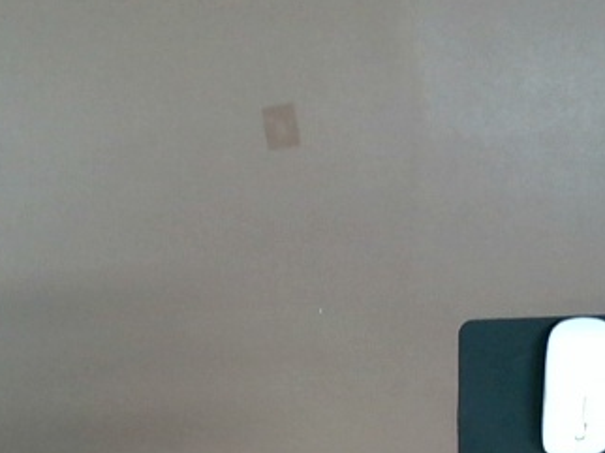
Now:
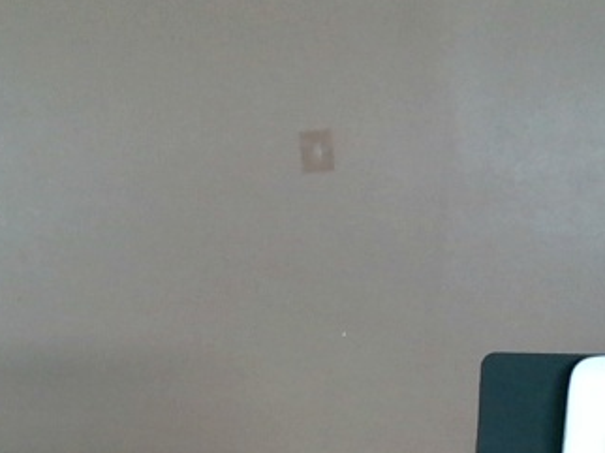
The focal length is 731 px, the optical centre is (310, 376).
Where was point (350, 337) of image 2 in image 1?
[326, 313]
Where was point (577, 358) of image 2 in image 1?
[554, 321]
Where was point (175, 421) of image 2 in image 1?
[158, 407]
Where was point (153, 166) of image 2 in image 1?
[114, 152]
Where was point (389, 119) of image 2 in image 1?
[353, 89]
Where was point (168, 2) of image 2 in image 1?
out of view
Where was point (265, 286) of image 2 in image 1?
[238, 268]
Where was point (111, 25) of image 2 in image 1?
[59, 6]
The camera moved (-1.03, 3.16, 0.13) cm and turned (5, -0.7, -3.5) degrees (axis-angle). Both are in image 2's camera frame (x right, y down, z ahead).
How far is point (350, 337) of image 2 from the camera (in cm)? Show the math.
In image 1: (326, 313)
Lens distortion: small
Without the rotation = (326, 313) rotated by (-5, 0.7, 3.5) degrees = (337, 378)
Shift in y = 378 - 337 = 41 px
Pixels from centre = 378 - 376 = 2 px
Depth = (focal length * move down - pixels from centre * move ahead) / shift = (731 * 3.16 - 2 * 0.13) / 41 = (2309.96 - 0.26) / 41 = 2309.7 / 41 = 56.3 cm
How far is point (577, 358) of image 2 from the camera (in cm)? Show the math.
In image 1: (554, 321)
Lens distortion: small
Without the rotation = (554, 321) rotated by (-5, 0.7, 3.5) degrees = (564, 400)
Shift in y = 400 - 358 = 42 px
Pixels from centre = 400 - 376 = 24 px
Depth = (focal length * move down - pixels from centre * move ahead) / shift = (731 * 3.16 - 24 * 0.13) / 42 = (2309.96 - 3.12) / 42 = 2306.84 / 42 = 54.9 cm
